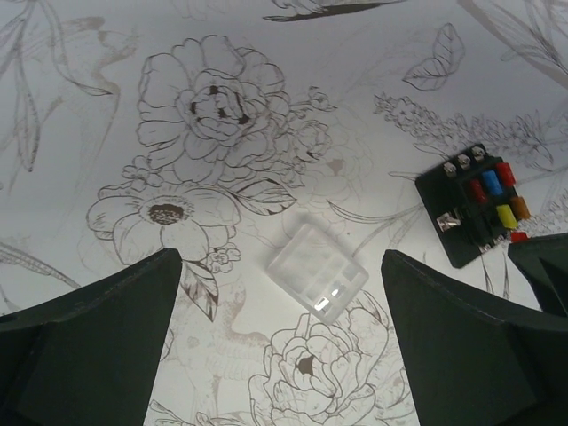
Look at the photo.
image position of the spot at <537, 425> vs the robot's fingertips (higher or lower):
lower
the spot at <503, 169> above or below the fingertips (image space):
above
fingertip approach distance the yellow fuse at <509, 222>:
3.4 inches
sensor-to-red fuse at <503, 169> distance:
10.6 inches
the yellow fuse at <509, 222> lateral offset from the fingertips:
right: 7.2 inches
